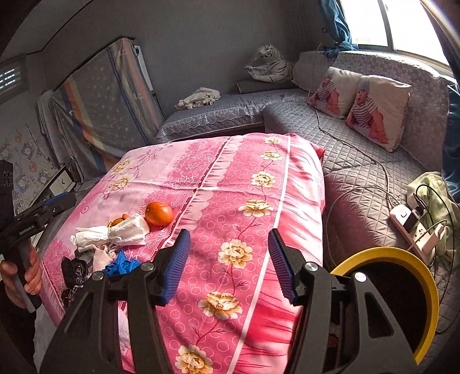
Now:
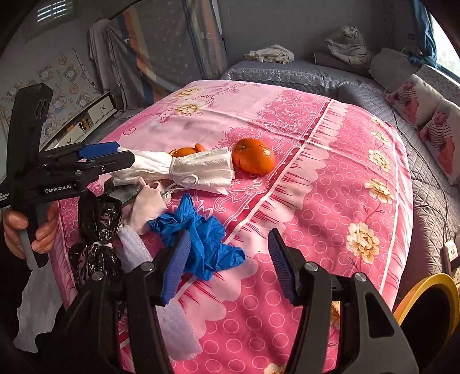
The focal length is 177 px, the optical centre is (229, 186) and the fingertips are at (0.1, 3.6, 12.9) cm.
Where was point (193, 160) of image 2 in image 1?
[118, 227]
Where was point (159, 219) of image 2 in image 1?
[106, 266]
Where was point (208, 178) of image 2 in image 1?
[130, 236]
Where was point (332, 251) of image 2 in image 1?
[208, 265]
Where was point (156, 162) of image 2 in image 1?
[99, 233]
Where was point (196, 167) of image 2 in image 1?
[120, 231]
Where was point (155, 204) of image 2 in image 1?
[104, 259]
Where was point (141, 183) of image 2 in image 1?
[94, 248]
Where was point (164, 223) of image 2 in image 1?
[110, 268]
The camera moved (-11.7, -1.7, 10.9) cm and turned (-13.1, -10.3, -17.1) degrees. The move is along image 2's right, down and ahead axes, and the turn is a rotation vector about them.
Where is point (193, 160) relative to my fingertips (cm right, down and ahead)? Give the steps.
In image 1: (118, 227)
Lens distortion: too large to triangulate
Depth ≈ 21.2 cm
Right of the camera ≈ -4.4 cm
Down from the camera ≈ -3.3 cm
Offset = (right, down, depth) - fingertips = (-4.4, -3.3, 21.2) - (0.1, 3.6, 12.9) = (-4.5, -6.9, 8.3) cm
Between the fingers? no
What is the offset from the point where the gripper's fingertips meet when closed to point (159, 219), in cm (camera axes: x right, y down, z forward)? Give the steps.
In image 1: (106, 266)
Lens distortion: too large to triangulate
Depth ≈ 18.3 cm
Right of the camera ≈ -7.8 cm
Down from the camera ≈ 3.6 cm
Offset = (right, down, depth) - fingertips = (-7.8, 3.6, 18.3) - (0.1, 3.6, 12.9) = (-7.9, 0.0, 5.4) cm
Between the fingers? no
